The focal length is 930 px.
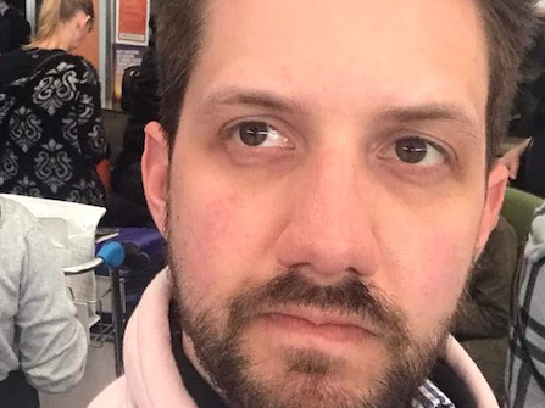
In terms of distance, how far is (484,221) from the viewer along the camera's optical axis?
0.99m

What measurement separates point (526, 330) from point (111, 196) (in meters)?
2.07

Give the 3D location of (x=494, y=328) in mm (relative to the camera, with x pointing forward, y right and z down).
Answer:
(2598, 603, 338)

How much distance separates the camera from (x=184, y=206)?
0.85 metres

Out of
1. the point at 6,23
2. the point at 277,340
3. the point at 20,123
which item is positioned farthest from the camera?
the point at 6,23

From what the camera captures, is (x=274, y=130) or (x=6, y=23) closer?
(x=274, y=130)

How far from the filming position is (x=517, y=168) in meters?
3.41

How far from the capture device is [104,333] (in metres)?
2.61

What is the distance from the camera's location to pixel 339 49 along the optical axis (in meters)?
0.81

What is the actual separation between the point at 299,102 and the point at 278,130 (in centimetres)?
3

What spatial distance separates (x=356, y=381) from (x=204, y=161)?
9.3 inches

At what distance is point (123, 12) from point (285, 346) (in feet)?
13.8

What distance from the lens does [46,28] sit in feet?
12.0

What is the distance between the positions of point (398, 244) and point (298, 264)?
102mm

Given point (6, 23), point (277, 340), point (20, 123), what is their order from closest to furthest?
point (277, 340), point (20, 123), point (6, 23)

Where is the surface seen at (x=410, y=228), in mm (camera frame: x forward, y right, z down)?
(833, 121, 21)

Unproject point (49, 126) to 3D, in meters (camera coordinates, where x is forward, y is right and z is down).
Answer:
(3.42, -0.84, -0.29)

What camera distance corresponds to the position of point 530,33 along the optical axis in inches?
42.2

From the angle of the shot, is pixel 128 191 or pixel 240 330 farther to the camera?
pixel 128 191

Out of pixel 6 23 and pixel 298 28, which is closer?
pixel 298 28

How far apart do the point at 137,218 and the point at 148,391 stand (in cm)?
265

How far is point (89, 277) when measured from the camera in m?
2.51

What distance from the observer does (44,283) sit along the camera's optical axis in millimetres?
1990
